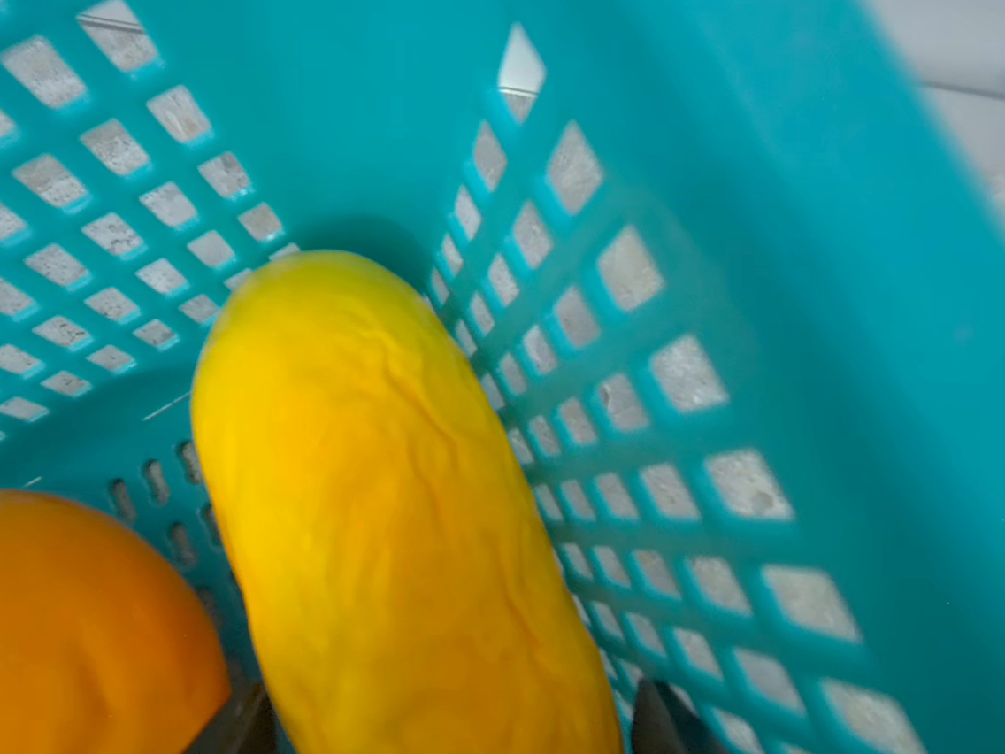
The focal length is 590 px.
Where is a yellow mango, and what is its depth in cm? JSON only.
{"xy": [384, 487], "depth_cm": 9.1}
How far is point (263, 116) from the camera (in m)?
0.095
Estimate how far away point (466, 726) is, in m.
0.084
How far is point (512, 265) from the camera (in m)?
0.086
